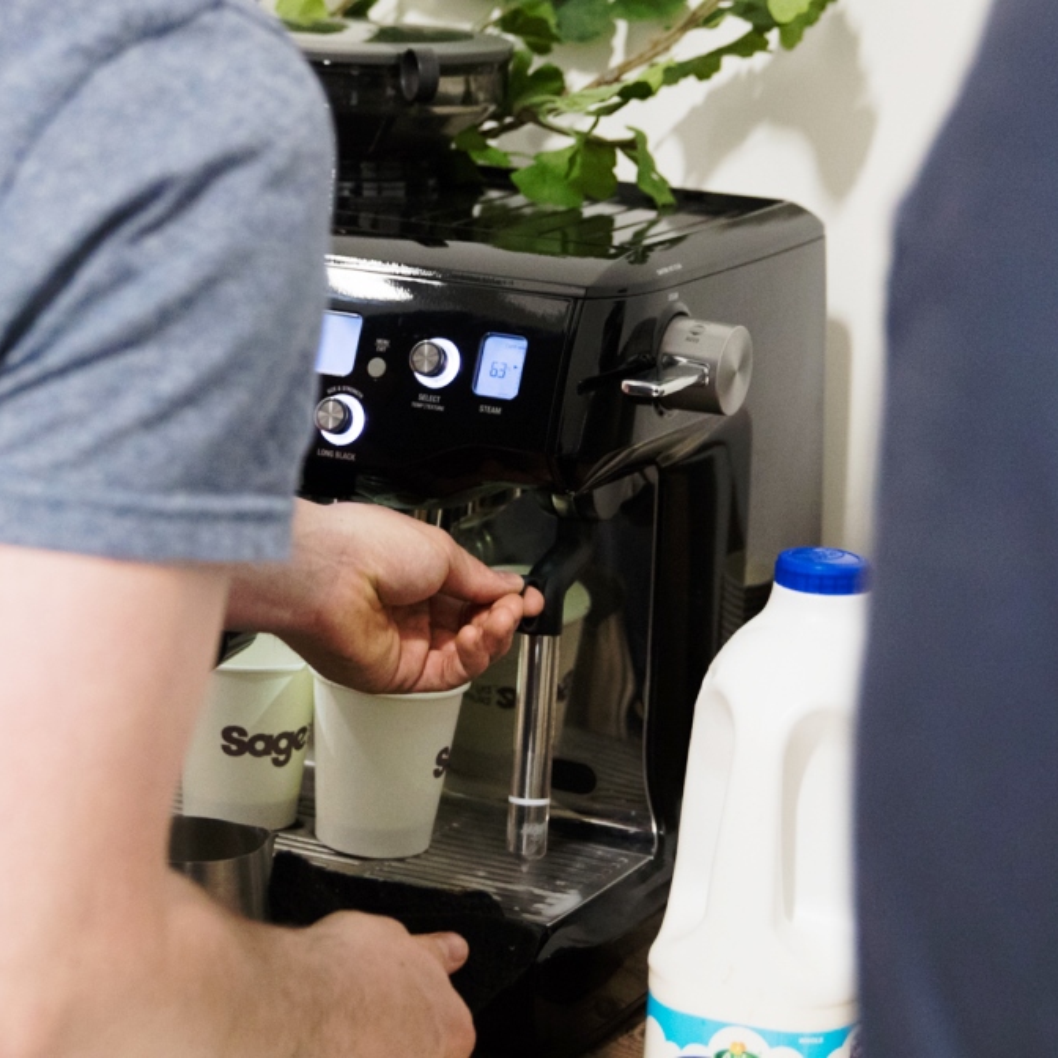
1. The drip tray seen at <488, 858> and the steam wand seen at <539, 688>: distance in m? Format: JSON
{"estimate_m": 0.10}
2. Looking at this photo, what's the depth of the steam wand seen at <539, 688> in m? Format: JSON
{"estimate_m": 1.39}
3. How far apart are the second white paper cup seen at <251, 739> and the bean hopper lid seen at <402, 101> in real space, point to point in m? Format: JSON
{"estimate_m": 0.34}
